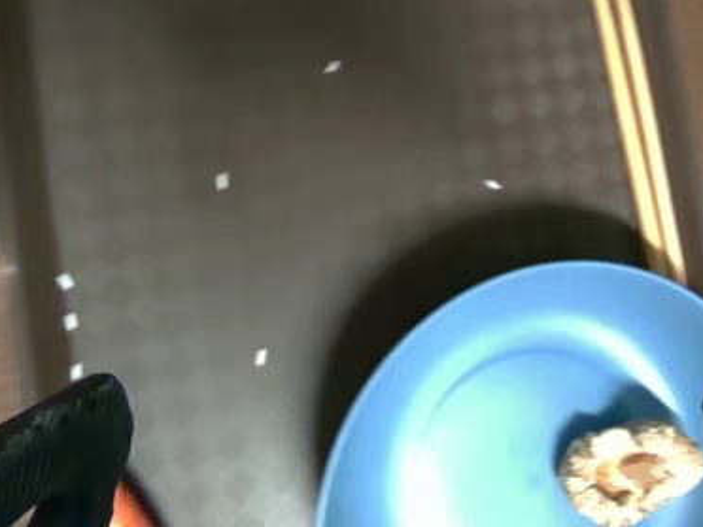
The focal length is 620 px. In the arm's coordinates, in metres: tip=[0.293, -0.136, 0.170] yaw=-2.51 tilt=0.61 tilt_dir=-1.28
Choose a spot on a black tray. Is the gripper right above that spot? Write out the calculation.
Black tray: at (267, 199)
Spot straight below the gripper: (325, 309)
Error right in the picture: about -0.026 m
Error up in the picture: about 0.046 m
Picture right, in the arm's axes = (cos(yaw), sin(yaw)) = (cos(-2.51), sin(-2.51)) = (-0.807, -0.590)
Picture up, in the arm's axes = (-sin(yaw), cos(yaw)) = (0.590, -0.807)
Move = error right * picture right + error up * picture up = -0.026 * (-0.807, -0.590) + 0.046 * (0.590, -0.807) = (0.048, -0.022) m
Target = tip + move = (0.293, -0.136) + (0.048, -0.022) = (0.341, -0.158) m
Length of the move = sqrt(0.048^2 + (-0.022)^2) = 0.053 m
Lined up (within 0.02 m)? 0.053 >= 0.02, so no
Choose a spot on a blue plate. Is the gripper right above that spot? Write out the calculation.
Blue plate: at (577, 348)
Spot straight below the gripper: (325, 309)
Error right in the picture: about 0.114 m
Error up in the picture: about -0.019 m
Picture right, in the arm's axes = (cos(yaw), sin(yaw)) = (cos(-2.51), sin(-2.51)) = (-0.807, -0.590)
Picture up, in the arm's axes = (-sin(yaw), cos(yaw)) = (0.590, -0.807)
Move = error right * picture right + error up * picture up = 0.114 * (-0.807, -0.590) + (-0.019) * (0.590, -0.807) = (-0.103, -0.052) m
Target = tip + move = (0.293, -0.136) + (-0.103, -0.052) = (0.190, -0.188) m
Length of the move = sqrt((-0.103)^2 + (-0.052)^2) = 0.115 m
Lined up (within 0.02 m)? 0.115 >= 0.02, so no
